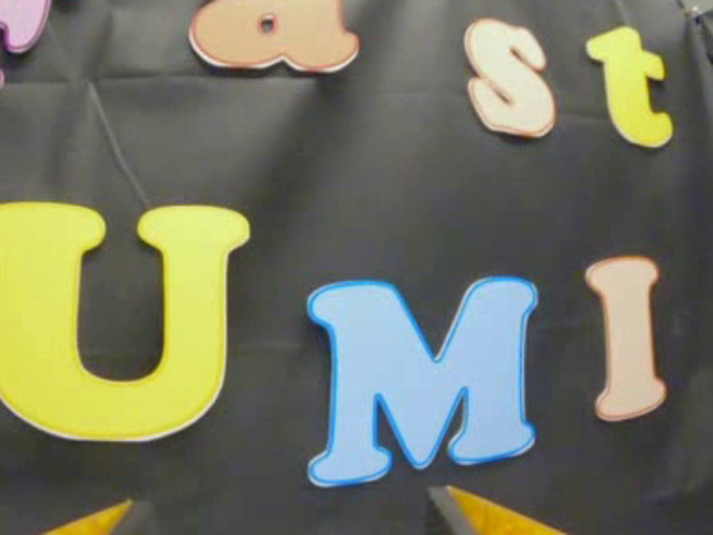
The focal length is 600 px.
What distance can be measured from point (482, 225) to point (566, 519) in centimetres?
57.0

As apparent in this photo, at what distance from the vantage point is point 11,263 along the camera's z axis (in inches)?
24.81

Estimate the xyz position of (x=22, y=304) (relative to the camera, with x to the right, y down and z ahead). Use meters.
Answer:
(-0.399, 0.055, 0.626)

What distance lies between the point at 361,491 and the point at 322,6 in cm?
82.8

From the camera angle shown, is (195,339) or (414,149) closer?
(195,339)

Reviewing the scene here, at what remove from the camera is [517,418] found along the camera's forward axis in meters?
0.853

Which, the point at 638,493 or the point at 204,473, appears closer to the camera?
the point at 204,473

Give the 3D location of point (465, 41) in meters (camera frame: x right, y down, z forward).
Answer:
(0.200, -0.442, 0.946)

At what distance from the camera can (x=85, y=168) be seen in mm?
693

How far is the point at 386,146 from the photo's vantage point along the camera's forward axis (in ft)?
2.805

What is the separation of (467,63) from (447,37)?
64mm

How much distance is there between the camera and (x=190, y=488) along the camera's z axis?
66.9cm

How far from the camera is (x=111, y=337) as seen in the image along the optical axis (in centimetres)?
66.9

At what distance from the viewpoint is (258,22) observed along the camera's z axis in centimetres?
81.2

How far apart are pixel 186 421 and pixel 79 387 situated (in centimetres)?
13.8

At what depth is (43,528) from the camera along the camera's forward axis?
58.4 cm

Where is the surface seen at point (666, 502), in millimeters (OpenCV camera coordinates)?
(587, 496, 904)

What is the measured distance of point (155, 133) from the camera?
0.736m

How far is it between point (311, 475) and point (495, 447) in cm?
28.6

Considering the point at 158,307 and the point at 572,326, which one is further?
the point at 572,326

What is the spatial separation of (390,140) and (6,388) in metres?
0.658
